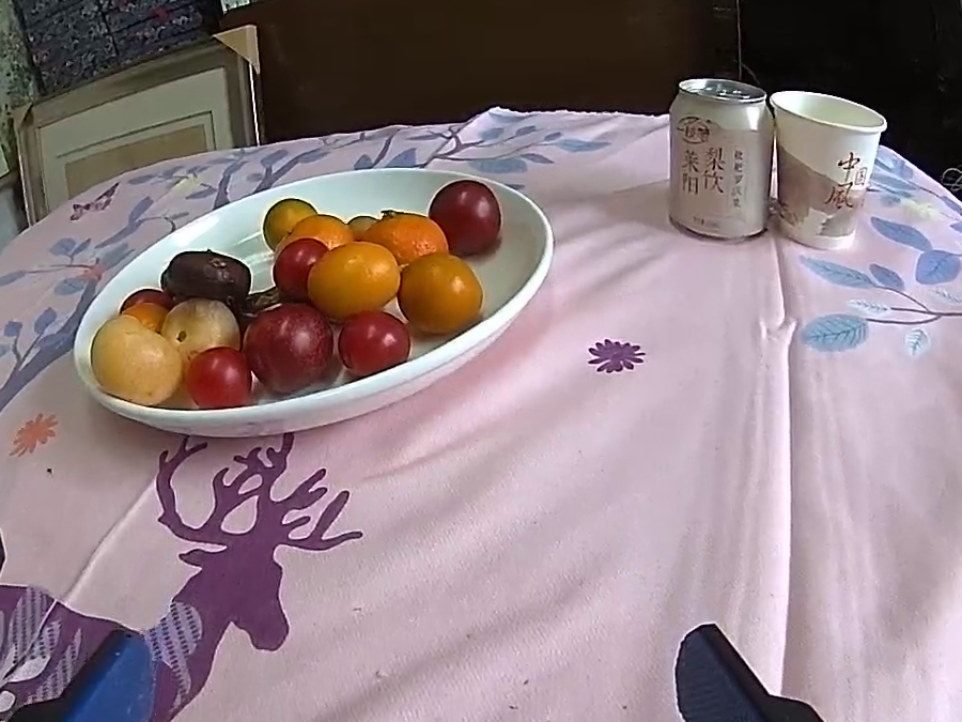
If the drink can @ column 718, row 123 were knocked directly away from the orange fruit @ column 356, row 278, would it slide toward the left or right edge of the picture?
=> right
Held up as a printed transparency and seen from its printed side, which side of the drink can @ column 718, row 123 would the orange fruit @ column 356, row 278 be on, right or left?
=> left
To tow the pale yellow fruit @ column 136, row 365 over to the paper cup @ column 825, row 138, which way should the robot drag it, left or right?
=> right
